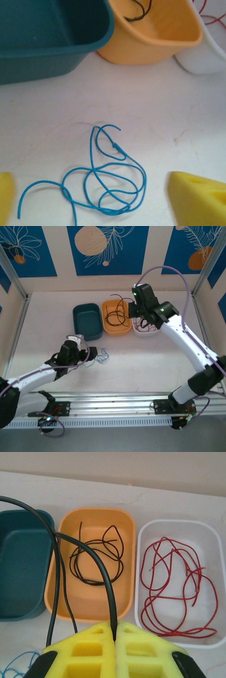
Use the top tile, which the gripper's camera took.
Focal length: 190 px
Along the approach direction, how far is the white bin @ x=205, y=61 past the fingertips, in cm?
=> 22.3cm
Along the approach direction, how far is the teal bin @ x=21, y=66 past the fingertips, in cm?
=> 6.8cm
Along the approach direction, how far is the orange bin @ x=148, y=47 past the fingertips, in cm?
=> 14.3cm
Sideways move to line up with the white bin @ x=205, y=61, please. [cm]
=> right 17.9cm
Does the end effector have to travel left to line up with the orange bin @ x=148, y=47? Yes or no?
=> no
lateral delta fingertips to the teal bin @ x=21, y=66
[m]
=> left 0.051m
